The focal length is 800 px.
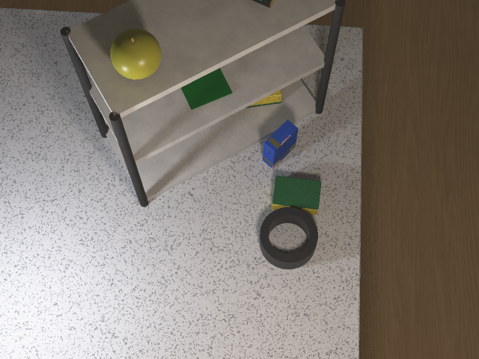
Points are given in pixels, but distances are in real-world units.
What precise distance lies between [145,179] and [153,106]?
0.653ft

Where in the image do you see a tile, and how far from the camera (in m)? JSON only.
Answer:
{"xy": [206, 89], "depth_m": 1.419}

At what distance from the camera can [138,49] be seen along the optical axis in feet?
3.811

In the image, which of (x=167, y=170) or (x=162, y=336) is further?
(x=167, y=170)

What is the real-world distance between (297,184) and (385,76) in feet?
3.731

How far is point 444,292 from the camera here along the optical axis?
2301mm

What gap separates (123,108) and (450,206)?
1.448 meters

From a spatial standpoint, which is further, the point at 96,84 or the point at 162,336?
the point at 162,336

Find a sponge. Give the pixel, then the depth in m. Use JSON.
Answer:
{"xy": [296, 194], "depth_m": 1.521}

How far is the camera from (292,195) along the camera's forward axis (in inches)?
59.86

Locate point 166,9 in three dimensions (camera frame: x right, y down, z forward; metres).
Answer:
(-0.115, -0.268, 1.266)

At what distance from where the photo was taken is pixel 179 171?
5.133 feet

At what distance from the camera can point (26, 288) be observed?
149.7 centimetres

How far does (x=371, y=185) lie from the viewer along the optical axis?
242.0 centimetres

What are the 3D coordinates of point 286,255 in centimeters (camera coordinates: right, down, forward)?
(8.5, 13.9, 146.8)

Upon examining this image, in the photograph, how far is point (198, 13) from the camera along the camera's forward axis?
4.144 feet

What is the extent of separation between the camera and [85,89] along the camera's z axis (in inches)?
55.70

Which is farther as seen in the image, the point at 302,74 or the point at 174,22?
the point at 302,74

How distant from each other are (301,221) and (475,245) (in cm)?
102.8
